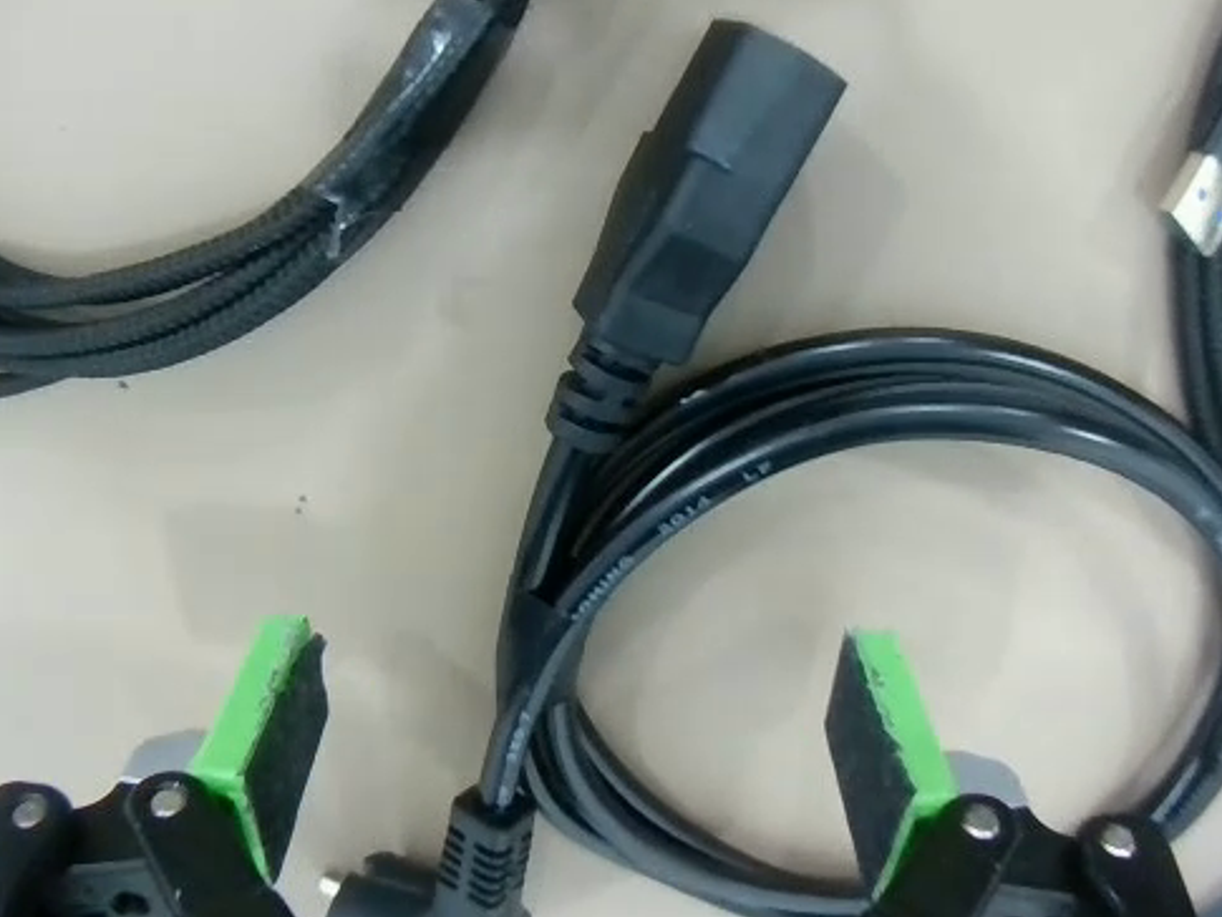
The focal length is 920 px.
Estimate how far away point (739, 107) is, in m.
0.108
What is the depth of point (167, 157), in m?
0.133
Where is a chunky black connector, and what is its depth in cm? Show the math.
Position in the image: (704, 182)
Edge pixels: (609, 351), (785, 42)
Apparent span = sqrt((785 - 609)**2 + (351 - 42)**2) = 356 px
Physical span ~ 4.6 cm
Depth = focal length * physical span / apparent span = 920 * 4.6 / 356 = 11.9 cm
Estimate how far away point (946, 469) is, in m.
0.143
